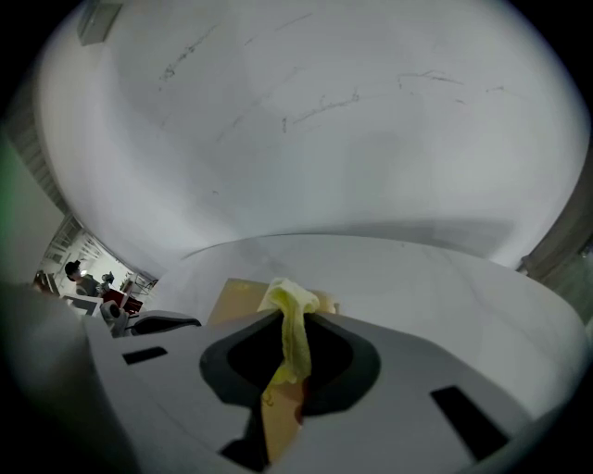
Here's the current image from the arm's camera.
Could you estimate how far the spot at 341,299 is from the camera? Report lengths in millimeters. Digits only.
=> 153
how far away is the spot at 220,282 from the camera in this shot
Report lengths in millimeters. Digits only.
=> 257
Please tell me the depth of the spot at 422,271 as seen from the camera. Report lengths in millimeters. Digits only.
=> 128
Tell me how far into the scene the spot at 261,244 sits, measured from the camera. Report lengths in millimeters. Digits only.
=> 274
Tell me which of the spot at 214,177 and the spot at 410,154 sits nearer to the lens.
=> spot at 410,154
Depth estimate for the spot at 333,168, please. Report lengths in millimeters. Digits only.
=> 163
